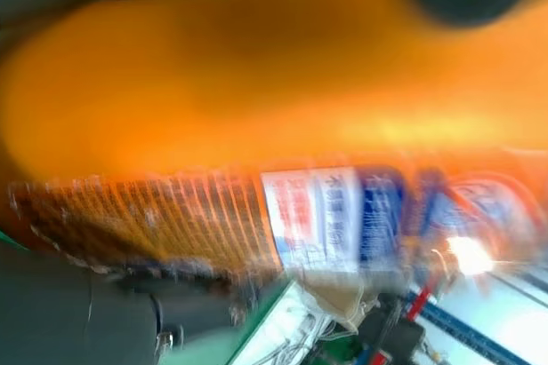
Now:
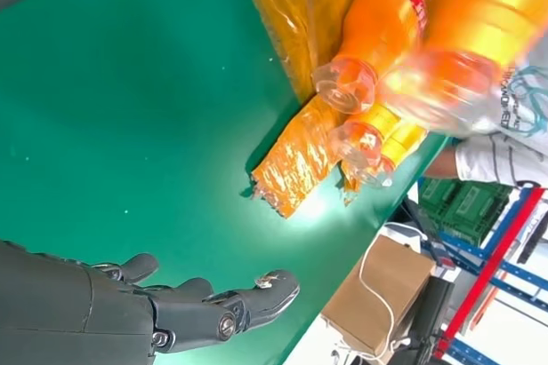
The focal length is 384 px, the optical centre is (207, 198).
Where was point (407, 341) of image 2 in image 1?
[378, 303]
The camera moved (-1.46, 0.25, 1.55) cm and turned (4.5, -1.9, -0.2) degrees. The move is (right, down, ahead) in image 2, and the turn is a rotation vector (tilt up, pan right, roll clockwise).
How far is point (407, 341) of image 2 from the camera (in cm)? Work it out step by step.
Same point in image 1: (378, 303)
Lens distortion: small
With the camera's turn undone = (378, 303) rotated by (-4.5, 1.9, 0.2) degrees = (398, 339)
Shift in x = 398 - 407 = -9 px, too small to triangulate
Depth by eye ≈ 73.1 cm
